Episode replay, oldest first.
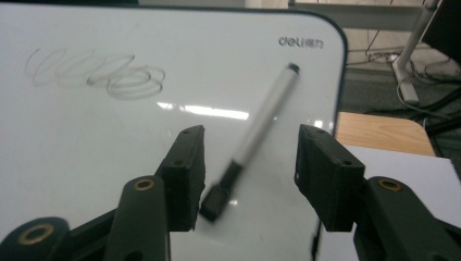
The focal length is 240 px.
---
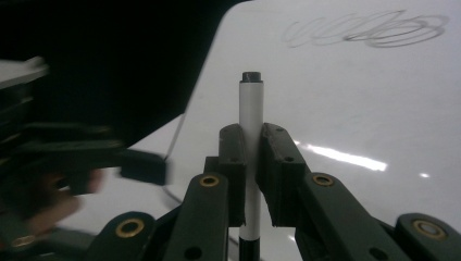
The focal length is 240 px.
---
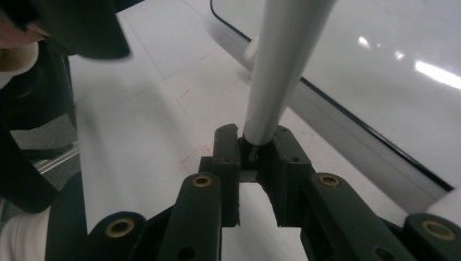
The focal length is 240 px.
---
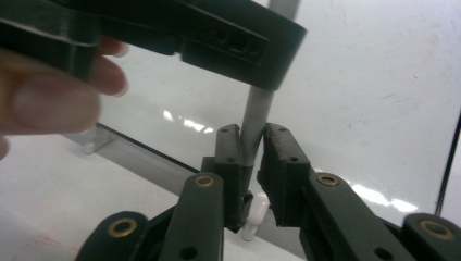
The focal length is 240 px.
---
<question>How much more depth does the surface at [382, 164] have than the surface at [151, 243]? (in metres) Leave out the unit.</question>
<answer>0.113</answer>
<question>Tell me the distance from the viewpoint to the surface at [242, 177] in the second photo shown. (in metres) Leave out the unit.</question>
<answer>0.076</answer>
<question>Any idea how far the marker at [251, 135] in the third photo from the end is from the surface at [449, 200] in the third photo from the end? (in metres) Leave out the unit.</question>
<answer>0.152</answer>
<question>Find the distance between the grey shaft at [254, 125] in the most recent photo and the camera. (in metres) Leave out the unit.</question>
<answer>0.086</answer>
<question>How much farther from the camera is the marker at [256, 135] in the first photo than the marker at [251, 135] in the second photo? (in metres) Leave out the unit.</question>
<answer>0.066</answer>
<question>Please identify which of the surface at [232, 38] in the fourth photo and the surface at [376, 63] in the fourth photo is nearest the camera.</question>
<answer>surface at [232, 38] in the fourth photo</answer>
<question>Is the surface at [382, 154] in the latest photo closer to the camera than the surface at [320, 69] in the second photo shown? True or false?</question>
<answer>true</answer>
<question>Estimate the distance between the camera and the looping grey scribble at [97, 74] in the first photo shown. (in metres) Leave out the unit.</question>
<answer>0.199</answer>
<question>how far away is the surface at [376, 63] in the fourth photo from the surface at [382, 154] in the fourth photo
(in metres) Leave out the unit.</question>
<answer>0.076</answer>
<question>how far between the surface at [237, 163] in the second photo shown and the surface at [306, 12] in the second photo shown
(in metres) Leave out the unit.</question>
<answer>0.257</answer>
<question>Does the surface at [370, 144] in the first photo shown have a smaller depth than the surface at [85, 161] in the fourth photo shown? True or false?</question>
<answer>false</answer>
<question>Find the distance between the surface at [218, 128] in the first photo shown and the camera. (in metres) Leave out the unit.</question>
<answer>0.173</answer>
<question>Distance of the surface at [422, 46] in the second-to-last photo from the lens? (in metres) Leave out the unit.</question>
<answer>0.121</answer>
